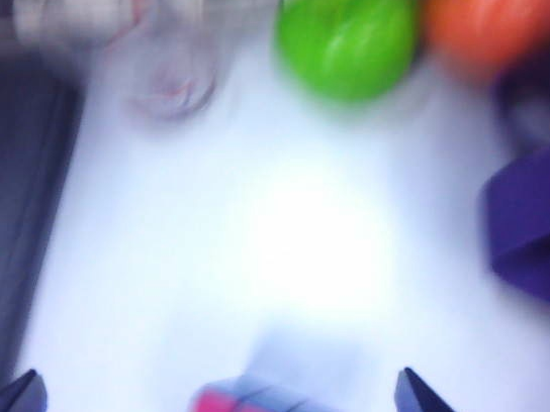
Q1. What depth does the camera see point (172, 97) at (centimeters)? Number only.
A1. 29.0

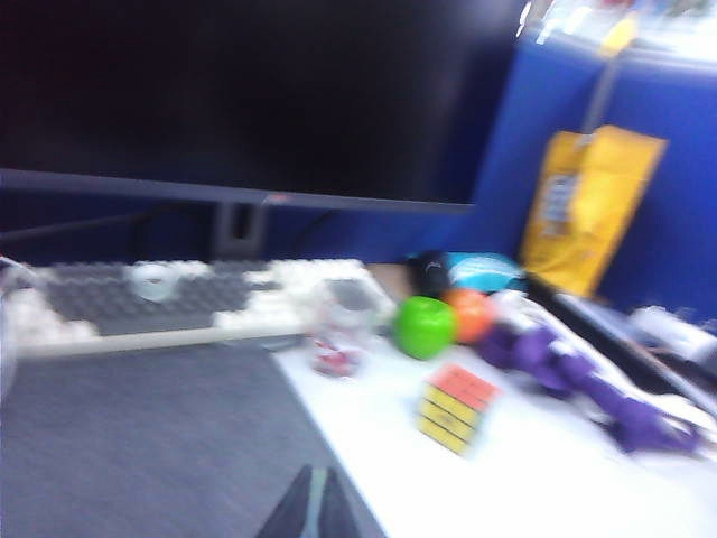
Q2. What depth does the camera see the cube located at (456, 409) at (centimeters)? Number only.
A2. 50.0

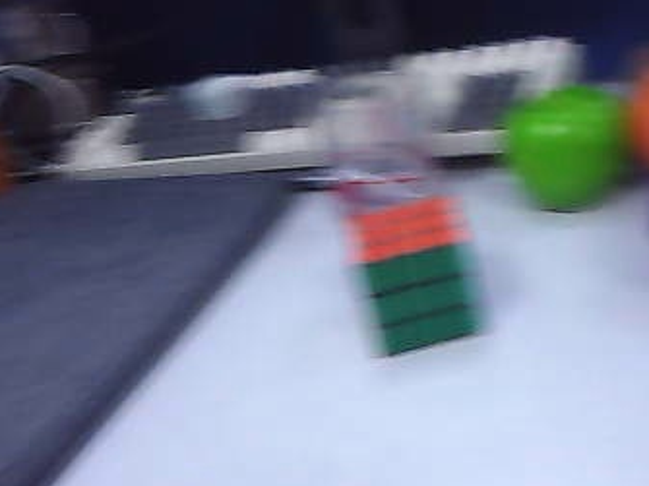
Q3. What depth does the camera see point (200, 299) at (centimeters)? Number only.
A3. 56.7

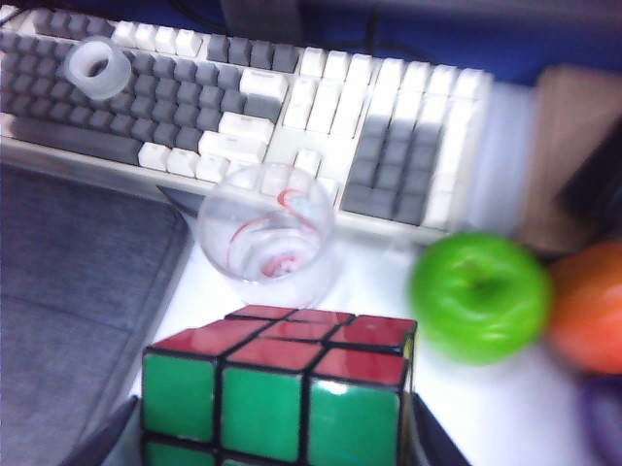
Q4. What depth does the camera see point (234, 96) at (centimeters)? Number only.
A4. 34.8

